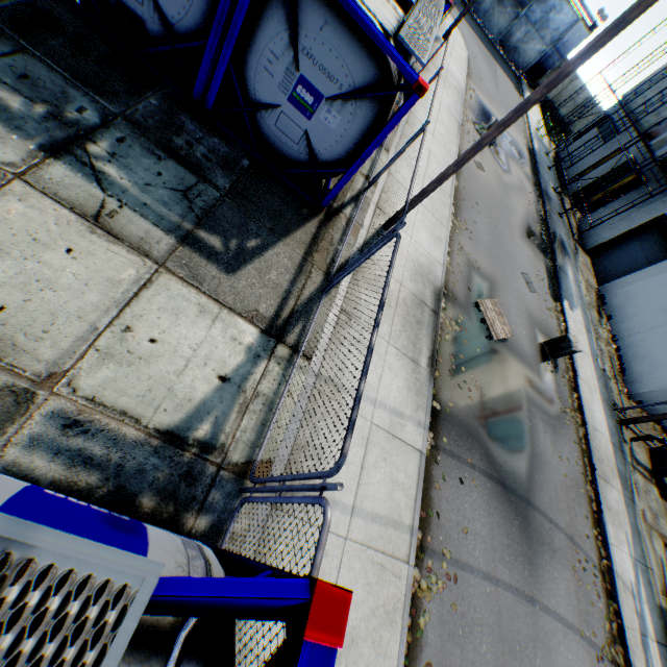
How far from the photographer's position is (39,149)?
4.46m

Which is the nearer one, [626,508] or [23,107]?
[23,107]

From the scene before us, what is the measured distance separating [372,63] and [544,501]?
10.6m

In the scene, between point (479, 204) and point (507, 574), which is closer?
point (507, 574)

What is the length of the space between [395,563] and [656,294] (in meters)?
19.8

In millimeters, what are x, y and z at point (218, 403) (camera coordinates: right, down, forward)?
(-1592, 972, 4609)

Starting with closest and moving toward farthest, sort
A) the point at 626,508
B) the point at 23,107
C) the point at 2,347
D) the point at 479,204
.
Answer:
the point at 2,347 < the point at 23,107 < the point at 626,508 < the point at 479,204

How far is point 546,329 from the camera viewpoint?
1327 cm

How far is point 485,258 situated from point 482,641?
10.8m

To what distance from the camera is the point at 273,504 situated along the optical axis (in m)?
4.55

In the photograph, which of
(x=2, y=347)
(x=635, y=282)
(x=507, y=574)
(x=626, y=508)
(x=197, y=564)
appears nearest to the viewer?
(x=197, y=564)

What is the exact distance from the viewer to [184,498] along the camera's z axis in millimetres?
3980

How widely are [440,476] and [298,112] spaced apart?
296 inches

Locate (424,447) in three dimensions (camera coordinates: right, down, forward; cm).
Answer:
(181, 227, 663)

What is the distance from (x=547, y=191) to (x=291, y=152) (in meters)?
21.8

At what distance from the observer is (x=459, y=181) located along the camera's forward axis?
44.6ft

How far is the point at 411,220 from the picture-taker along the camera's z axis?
9680mm

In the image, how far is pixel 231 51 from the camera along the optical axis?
5531 mm

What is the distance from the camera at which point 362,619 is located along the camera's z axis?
15.4ft

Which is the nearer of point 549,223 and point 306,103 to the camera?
point 306,103

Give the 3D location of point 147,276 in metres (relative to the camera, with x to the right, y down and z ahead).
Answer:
(-2.61, -0.80, 4.68)

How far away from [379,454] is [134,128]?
6.84m

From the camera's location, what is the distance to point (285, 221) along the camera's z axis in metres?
6.66
